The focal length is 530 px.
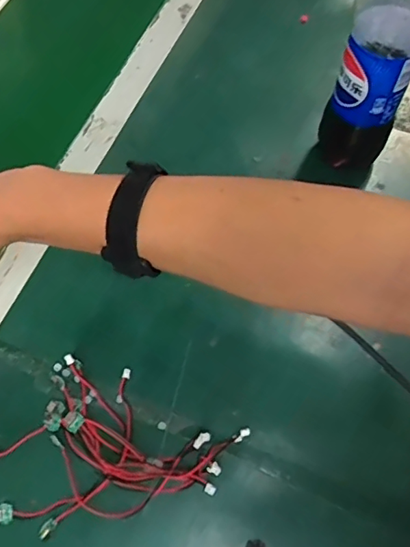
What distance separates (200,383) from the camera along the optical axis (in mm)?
436

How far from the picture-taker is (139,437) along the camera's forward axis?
0.418 m

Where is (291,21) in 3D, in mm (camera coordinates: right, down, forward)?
(101, -294, 612)

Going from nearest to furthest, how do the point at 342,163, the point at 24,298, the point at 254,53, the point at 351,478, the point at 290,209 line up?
the point at 290,209
the point at 351,478
the point at 24,298
the point at 342,163
the point at 254,53

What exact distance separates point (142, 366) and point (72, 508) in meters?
0.113

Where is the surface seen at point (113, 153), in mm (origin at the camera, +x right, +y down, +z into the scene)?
(-91, -119, 524)

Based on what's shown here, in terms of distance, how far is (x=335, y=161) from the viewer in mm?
520

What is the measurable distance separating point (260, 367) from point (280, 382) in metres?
0.020

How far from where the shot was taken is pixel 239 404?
0.436 meters

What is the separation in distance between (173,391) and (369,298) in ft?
0.643

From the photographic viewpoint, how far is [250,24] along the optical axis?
617 millimetres

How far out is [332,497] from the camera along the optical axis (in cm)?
41.2

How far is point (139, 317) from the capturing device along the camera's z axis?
0.450 meters

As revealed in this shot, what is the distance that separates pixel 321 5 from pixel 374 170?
235 mm

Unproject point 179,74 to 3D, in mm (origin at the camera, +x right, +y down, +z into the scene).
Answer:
(-26, -206, 543)

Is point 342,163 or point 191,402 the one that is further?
point 342,163

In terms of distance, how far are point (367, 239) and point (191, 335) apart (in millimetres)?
213

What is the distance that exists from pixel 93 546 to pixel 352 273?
268mm

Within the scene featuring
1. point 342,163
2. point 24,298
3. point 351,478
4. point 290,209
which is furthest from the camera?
point 342,163

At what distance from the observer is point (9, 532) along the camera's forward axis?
1.282 feet

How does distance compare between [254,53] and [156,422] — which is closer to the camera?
[156,422]

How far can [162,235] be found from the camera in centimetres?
31.8

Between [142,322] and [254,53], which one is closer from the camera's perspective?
[142,322]
